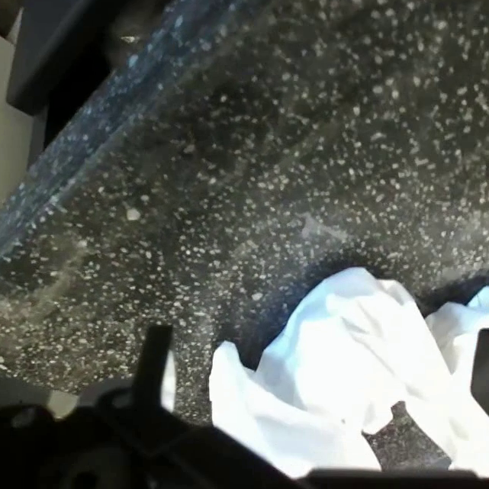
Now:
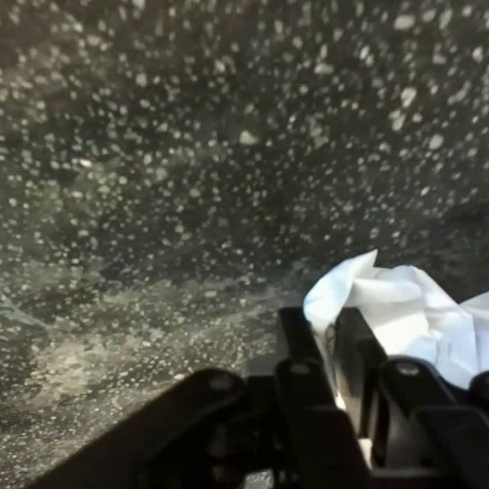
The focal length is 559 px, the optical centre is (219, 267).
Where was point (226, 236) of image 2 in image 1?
out of view
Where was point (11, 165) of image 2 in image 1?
[449, 210]
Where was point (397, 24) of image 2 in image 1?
out of view
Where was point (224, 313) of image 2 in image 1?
out of view
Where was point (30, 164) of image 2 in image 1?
[463, 205]
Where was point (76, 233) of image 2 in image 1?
[484, 239]
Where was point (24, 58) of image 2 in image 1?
[480, 142]
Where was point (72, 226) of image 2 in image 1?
[483, 235]
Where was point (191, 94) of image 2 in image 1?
out of view
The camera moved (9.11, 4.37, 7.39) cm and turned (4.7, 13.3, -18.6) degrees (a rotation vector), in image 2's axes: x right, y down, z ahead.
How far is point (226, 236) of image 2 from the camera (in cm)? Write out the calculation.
Same point in image 1: out of view, so can't triangulate
Depth by eye ≈ 17.0 cm
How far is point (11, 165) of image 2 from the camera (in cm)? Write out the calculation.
Same point in image 1: (449, 210)
Lens distortion: small
With the camera's turn undone = (449, 210) rotated by (-4.7, -13.3, 18.6) degrees = (309, 309)
Shift in x = 309 - 11 = 298 px
Pixels from centre = 309 - 219 = 90 px
Depth = (focal length × move right - pixels from centre × move ahead) / shift = (559 × 9.11 - 90 × 7.39) / 298 = (5092.49 - 665.1) / 298 = 4427.39 / 298 = 14.9 cm
